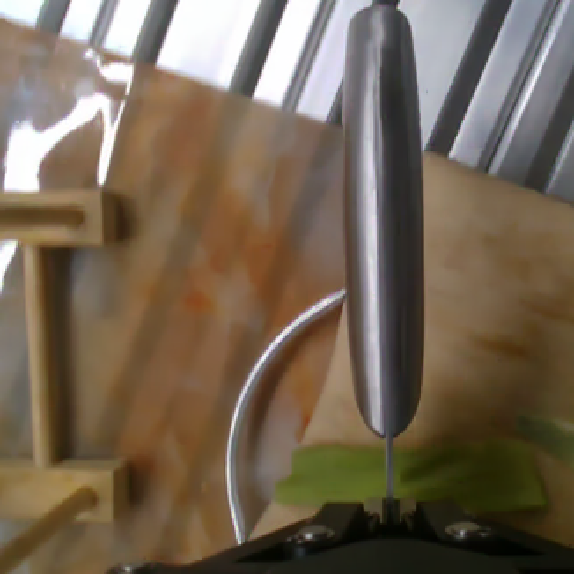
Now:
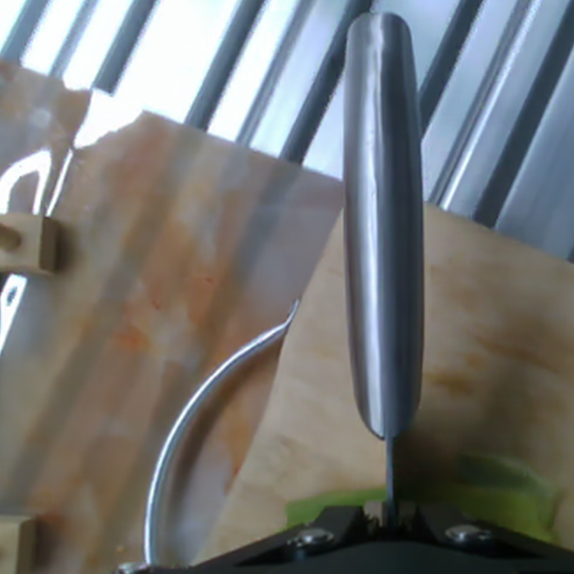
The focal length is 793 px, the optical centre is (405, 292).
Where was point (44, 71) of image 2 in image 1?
[85, 37]
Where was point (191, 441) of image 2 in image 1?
[260, 397]
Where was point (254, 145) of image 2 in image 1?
[301, 108]
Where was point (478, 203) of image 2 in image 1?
[531, 159]
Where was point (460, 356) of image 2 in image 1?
[517, 324]
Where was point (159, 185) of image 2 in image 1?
[210, 151]
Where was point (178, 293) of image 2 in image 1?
[238, 258]
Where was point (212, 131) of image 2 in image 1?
[258, 92]
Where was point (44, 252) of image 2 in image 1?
[107, 226]
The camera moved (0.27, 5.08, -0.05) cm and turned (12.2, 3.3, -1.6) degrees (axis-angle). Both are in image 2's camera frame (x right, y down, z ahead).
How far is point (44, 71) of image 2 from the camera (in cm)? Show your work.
In image 1: (85, 37)
Lens distortion: small
With the camera's turn undone = (85, 37) rotated by (-12.2, -3.3, 1.6) degrees = (51, 201)
Parallax in y = 201 - 71 = 130 px
Pixels from centre = 201 - 292 = -91 px
Depth = (focal length * move down - pixels from centre * move ahead) / parallax = (793 * 5.08 - (-91) * (-0.05)) / 130 = (4028.44 - 4.55) / 130 = 4023.89 / 130 = 31.0 cm
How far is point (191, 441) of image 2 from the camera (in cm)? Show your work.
In image 1: (260, 397)
Lens distortion: small
With the camera's turn undone = (260, 397) rotated by (-12.2, -3.3, 1.6) degrees = (197, 574)
Parallax in y = 574 - 441 = 133 px
Pixels from centre = 574 - 292 = 282 px
Depth = (focal length * move down - pixels from centre * move ahead) / parallax = (793 * 5.08 - 282 * (-0.05)) / 133 = (4028.44 - (-14.1)) / 133 = 4042.54 / 133 = 30.4 cm
